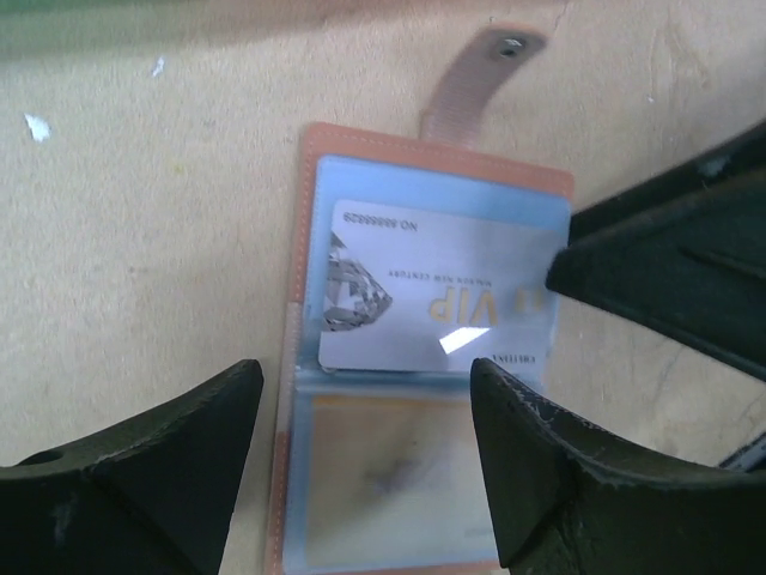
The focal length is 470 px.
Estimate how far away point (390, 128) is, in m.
0.161
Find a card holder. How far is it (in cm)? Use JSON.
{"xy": [426, 244], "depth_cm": 15.7}
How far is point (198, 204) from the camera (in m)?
0.143
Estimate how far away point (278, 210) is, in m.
0.151
